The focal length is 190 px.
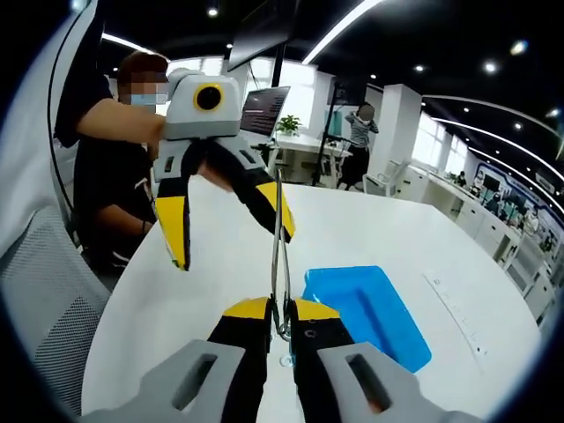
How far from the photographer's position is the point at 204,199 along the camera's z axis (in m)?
0.46

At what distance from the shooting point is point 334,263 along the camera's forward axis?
32.3cm

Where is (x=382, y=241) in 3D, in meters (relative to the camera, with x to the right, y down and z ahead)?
(0.244, 0.066, 0.407)

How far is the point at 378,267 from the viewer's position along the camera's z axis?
9.53 inches

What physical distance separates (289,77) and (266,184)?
14.488 feet

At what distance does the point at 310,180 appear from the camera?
2788mm

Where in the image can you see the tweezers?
(279, 239)

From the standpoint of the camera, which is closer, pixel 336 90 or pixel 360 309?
pixel 360 309

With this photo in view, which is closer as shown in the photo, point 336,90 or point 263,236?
point 263,236

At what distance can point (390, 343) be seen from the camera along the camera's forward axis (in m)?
0.17

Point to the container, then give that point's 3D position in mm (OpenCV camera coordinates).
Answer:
[370, 308], at (130, 140, 229)

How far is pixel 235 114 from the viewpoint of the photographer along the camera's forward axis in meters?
0.16

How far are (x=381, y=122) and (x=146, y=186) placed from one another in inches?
174.19

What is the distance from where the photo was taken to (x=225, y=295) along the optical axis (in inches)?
8.96

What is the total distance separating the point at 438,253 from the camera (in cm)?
38.9

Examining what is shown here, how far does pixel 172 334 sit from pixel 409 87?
470.1 centimetres

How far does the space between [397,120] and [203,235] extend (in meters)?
4.14

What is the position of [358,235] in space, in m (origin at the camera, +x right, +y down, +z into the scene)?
(0.179, 0.050, 0.418)

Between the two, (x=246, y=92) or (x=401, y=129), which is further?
(x=246, y=92)
